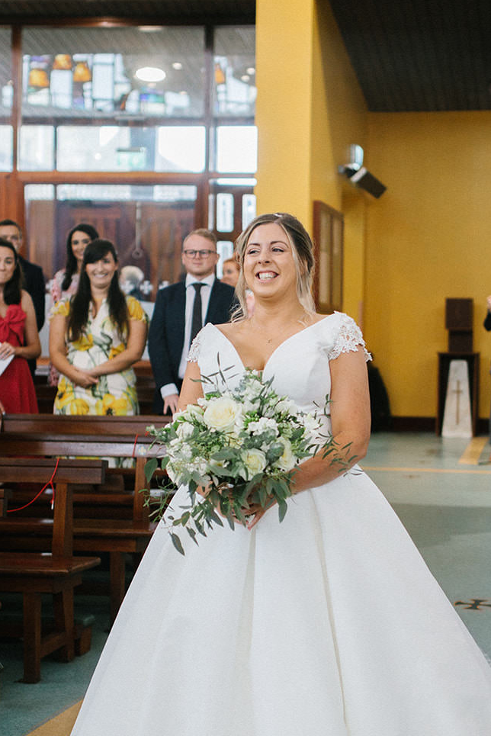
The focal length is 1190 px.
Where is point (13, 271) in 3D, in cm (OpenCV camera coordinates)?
(-121, -50, 627)

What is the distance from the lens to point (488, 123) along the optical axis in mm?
15638

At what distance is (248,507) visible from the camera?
2.49 metres

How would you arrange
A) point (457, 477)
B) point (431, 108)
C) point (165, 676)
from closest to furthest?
point (165, 676) → point (457, 477) → point (431, 108)

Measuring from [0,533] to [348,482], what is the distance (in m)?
2.87

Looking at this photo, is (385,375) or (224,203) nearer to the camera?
(224,203)

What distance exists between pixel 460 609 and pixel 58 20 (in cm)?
922

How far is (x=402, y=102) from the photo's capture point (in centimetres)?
1542

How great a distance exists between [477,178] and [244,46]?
4.39 meters

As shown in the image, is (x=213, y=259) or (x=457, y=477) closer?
(x=213, y=259)

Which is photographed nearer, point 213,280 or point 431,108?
point 213,280

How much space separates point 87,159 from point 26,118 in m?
0.78

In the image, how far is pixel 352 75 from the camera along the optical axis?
562 inches

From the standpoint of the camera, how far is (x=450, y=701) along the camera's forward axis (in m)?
2.48

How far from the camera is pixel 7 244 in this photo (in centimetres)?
617

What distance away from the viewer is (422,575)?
267 cm

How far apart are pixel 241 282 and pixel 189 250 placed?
11.1 feet

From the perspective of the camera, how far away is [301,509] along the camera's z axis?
266 cm

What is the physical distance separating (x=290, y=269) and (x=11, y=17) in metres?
10.9

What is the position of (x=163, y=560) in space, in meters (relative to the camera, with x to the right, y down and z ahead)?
(-0.19, 0.44, 2.70)

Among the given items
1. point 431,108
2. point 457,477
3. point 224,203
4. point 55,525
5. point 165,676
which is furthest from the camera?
point 431,108

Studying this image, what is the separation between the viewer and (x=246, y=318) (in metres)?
2.97

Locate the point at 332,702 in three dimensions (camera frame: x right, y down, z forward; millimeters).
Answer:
(178, 685, 2399)
